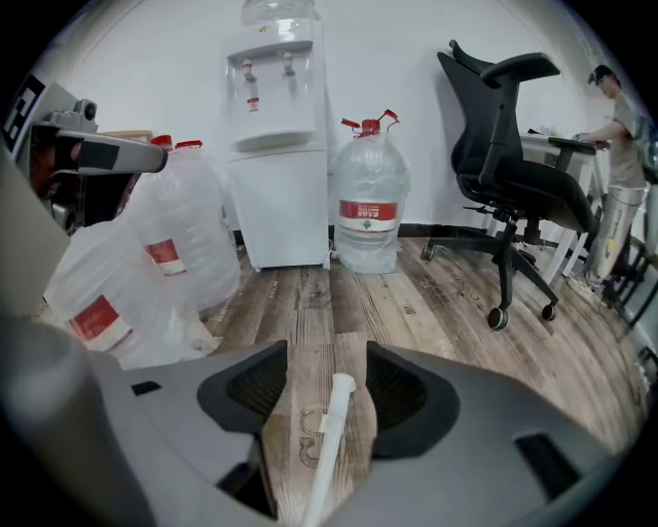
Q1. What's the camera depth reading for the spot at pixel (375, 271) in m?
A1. 0.542 m

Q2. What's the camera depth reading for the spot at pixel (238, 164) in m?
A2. 0.351 m

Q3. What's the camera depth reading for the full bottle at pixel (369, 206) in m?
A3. 0.445 m

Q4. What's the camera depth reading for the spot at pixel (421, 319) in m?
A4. 0.373 m

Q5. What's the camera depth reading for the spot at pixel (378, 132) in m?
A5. 0.391 m

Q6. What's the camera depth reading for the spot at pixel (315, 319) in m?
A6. 0.393 m

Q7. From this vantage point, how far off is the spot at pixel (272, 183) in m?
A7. 0.395 m

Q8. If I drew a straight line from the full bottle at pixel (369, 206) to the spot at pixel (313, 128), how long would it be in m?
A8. 0.271 m

